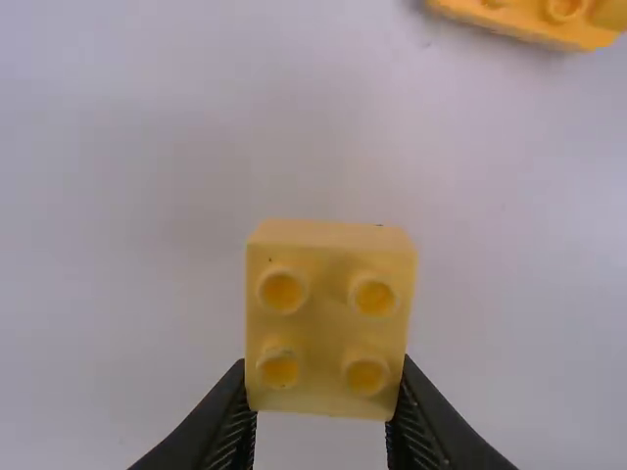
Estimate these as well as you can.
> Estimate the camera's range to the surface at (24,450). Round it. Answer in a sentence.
The surface at (24,450) lies at roughly 18 cm from the camera.
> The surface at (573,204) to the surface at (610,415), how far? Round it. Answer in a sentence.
The distance separating the surface at (573,204) and the surface at (610,415) is roughly 10 cm.
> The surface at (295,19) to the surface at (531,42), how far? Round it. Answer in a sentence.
A straight line from the surface at (295,19) to the surface at (531,42) would be 7 cm long.
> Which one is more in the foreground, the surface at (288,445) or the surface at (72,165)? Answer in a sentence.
In this photo, of the surface at (288,445) and the surface at (72,165), the one closer to the camera is the surface at (72,165).
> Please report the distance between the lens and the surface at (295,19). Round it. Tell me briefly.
The surface at (295,19) is at a depth of 12 cm.
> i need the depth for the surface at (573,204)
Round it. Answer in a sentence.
The camera is separated from the surface at (573,204) by 14 cm.
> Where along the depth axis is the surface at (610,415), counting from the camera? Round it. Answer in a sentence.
Measured from the camera, the surface at (610,415) is 17 cm away.
